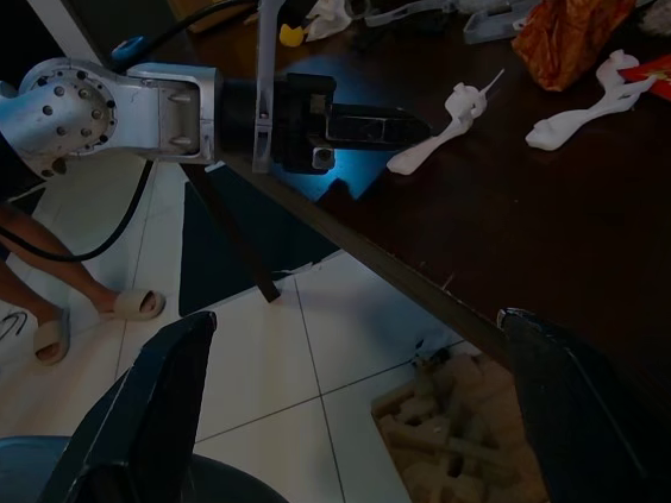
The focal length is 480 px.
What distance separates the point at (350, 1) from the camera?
Maybe 56.8cm.
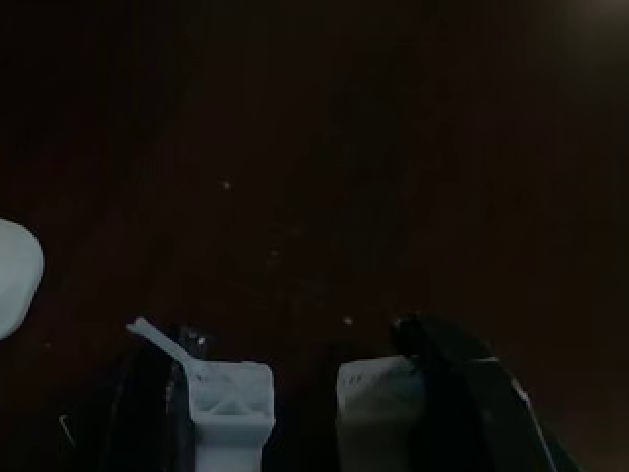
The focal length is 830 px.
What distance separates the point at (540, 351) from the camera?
Maybe 12.7cm.
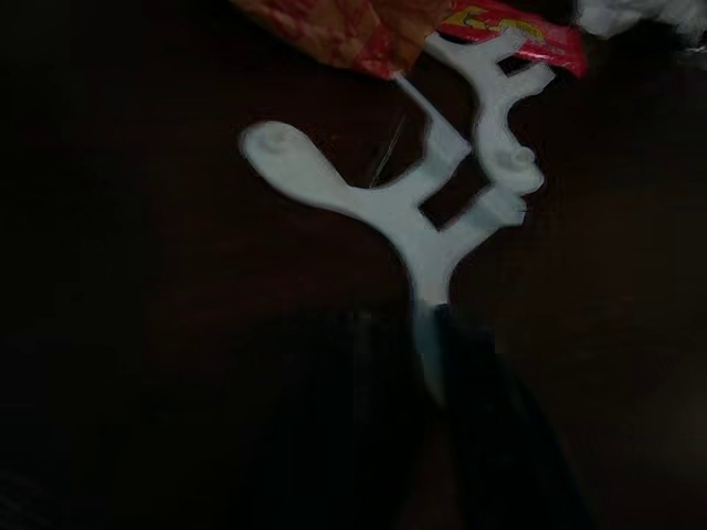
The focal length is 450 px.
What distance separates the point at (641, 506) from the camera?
Maybe 12.6cm.
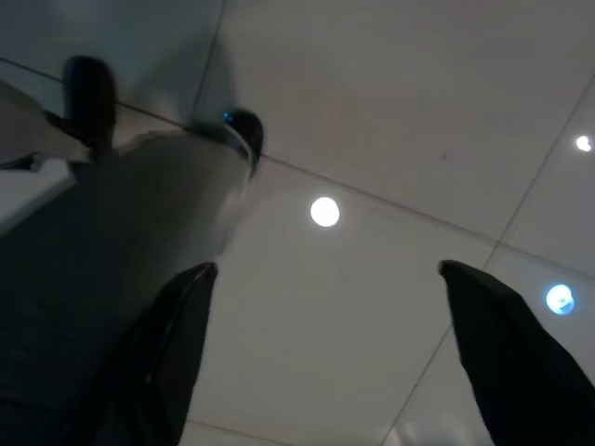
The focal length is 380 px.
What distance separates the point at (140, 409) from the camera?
Maybe 6.7cm.
